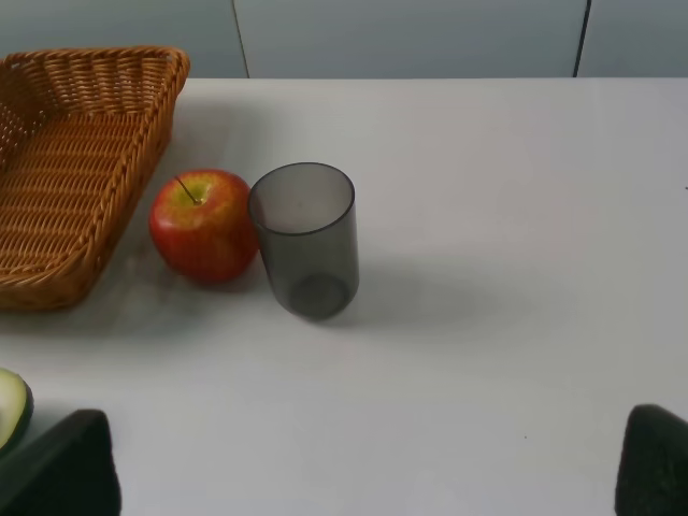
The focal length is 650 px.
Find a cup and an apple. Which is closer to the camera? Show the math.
Cup: at (303, 240), depth ~ 38.7 cm
Apple: at (205, 225), depth ~ 44.1 cm
Compare the depths: 38.7 < 44.1
Closer: cup
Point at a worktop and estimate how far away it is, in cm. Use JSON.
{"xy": [516, 215], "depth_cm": 51.3}
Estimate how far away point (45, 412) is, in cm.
42.5
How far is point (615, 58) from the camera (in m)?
0.744
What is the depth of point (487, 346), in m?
0.432
